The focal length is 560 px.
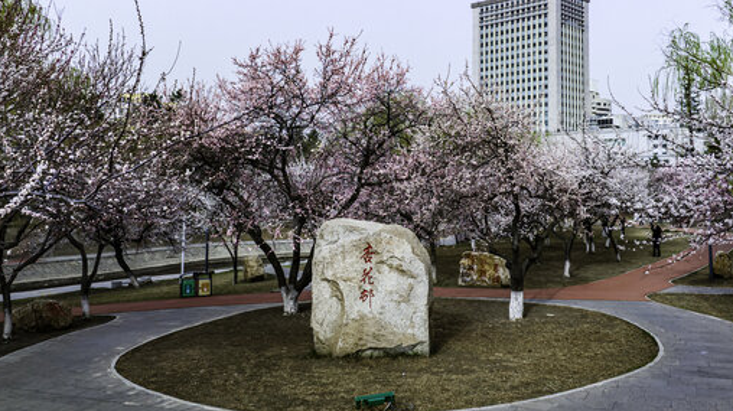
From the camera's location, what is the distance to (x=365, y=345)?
468 inches

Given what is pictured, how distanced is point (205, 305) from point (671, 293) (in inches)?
663

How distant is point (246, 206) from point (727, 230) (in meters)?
12.5

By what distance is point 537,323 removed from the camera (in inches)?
596

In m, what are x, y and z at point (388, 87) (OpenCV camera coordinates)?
(0.69, -3.61, 16.97)

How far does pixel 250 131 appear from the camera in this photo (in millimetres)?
16082

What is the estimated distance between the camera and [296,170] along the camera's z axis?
87.6 feet

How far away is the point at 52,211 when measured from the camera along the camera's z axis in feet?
29.7

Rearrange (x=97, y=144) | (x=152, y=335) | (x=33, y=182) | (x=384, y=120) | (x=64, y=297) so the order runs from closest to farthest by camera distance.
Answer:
(x=33, y=182) → (x=97, y=144) → (x=152, y=335) → (x=384, y=120) → (x=64, y=297)

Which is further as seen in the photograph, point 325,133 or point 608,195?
point 608,195

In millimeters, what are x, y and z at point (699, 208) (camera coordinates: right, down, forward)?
(5612, 47, 9292)

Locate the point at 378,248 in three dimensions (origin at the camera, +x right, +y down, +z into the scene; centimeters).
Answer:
(27, 91, 1192)

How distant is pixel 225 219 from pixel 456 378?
31.1 feet

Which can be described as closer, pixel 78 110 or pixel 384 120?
pixel 78 110

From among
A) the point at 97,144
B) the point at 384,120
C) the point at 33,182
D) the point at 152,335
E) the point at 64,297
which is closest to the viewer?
the point at 33,182

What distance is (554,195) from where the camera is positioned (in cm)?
1588

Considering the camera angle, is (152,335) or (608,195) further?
(608,195)

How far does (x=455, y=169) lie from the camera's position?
17231 millimetres

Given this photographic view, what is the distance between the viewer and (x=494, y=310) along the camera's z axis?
17502 millimetres

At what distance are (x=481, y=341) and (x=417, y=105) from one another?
7949 mm

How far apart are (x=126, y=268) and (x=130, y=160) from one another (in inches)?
641

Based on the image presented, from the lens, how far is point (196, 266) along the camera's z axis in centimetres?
3823

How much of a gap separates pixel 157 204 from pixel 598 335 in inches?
510
